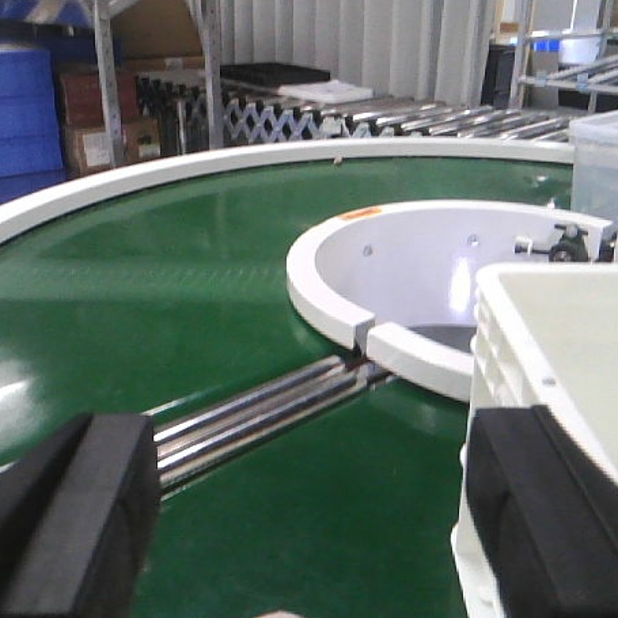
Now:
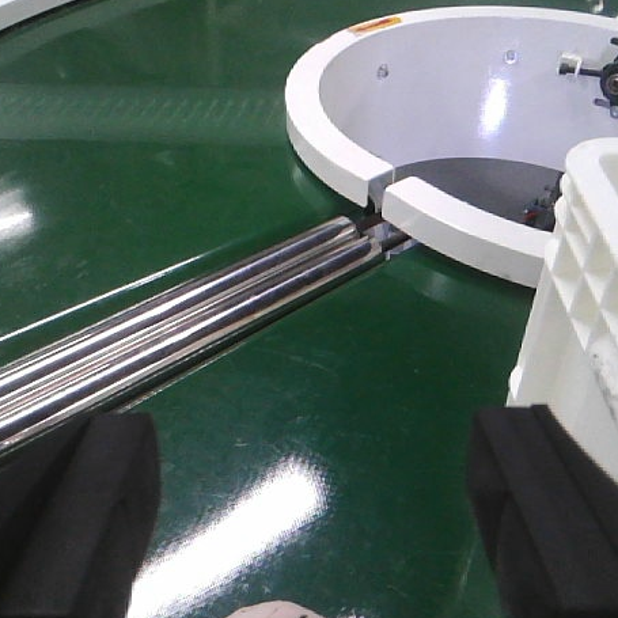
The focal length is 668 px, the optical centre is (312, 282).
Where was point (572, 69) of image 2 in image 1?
[525, 249]
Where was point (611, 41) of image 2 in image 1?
[555, 226]
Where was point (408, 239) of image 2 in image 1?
[389, 375]
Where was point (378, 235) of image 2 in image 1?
[363, 372]
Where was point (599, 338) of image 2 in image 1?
[503, 390]
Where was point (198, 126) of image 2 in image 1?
[214, 290]
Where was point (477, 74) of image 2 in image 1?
[447, 253]
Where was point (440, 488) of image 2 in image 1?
[415, 559]
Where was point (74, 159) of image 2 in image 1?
[110, 315]
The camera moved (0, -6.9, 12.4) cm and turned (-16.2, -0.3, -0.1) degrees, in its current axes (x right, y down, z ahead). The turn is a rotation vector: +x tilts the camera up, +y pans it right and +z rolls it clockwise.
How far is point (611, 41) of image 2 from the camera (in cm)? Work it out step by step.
Match in image 1: (555, 226)
Lens distortion: small
Without the rotation = (555, 226) rotated by (16.2, 0.3, 0.1) degrees = (576, 26)
Shift in x = 576 - 611 = -35 px
Pixels from centre = 576 - 312 = 264 px
Depth = (focal length × move right - pixels from centre × move ahead) / shift = (668 × 0 - 264 × 12.4) / (-35) = (0 - 3273.6) / (-35) = -3273.6 / (-35) = 93.5 cm
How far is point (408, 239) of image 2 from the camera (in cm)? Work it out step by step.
Match in image 1: (389, 375)
Lens distortion: small
Without the rotation = (389, 375) rotated by (16.2, 0.3, 0.1) degrees = (393, 185)
Shift in y = 185 - 239 = -54 px
Pixels from centre = 185 - 282 = -97 px
Depth = (focal length × move down - pixels from centre × move ahead) / shift = (668 × (-6.9) - (-97) × 12.4) / (-54) = (-4609.2 - (-1202.8)) / (-54) = -3406.4 / (-54) = 63.1 cm
